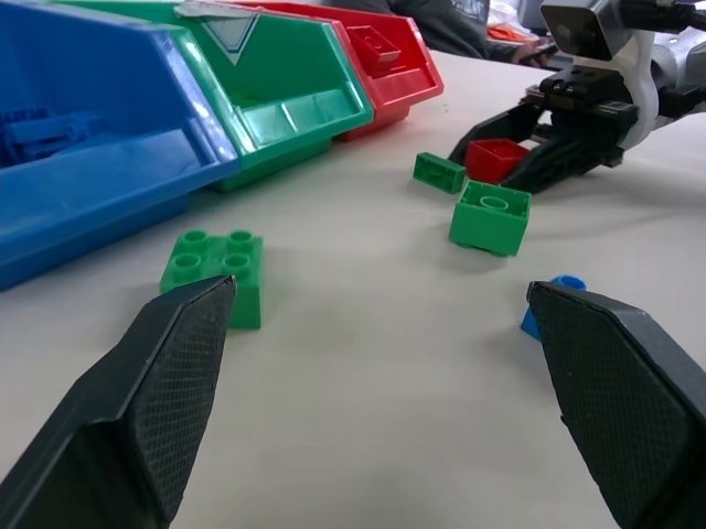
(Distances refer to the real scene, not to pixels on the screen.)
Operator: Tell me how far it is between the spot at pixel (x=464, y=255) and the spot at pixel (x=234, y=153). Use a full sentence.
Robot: The direct distance between the spot at pixel (x=464, y=255) and the spot at pixel (x=234, y=153) works out to 11.6 cm.
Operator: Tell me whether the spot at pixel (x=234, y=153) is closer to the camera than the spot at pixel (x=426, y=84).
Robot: yes
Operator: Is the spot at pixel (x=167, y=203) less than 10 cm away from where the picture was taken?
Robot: no
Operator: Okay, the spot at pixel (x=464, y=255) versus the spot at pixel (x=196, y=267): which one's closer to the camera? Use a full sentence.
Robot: When the spot at pixel (x=464, y=255) and the spot at pixel (x=196, y=267) are compared by distance to the camera, the closer is the spot at pixel (x=196, y=267).
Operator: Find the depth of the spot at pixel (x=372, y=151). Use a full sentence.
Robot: The camera is separated from the spot at pixel (x=372, y=151) by 31.2 cm.
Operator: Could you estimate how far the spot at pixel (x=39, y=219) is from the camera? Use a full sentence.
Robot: Relative to the camera, the spot at pixel (x=39, y=219) sits at a depth of 13.5 cm.
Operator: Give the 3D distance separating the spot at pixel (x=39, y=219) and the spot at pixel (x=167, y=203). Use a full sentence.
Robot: The direct distance between the spot at pixel (x=39, y=219) and the spot at pixel (x=167, y=203) works out to 6.4 cm.
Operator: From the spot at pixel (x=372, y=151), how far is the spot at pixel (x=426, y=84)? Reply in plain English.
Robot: Straight-line distance, the spot at pixel (x=372, y=151) to the spot at pixel (x=426, y=84): 9.5 cm.
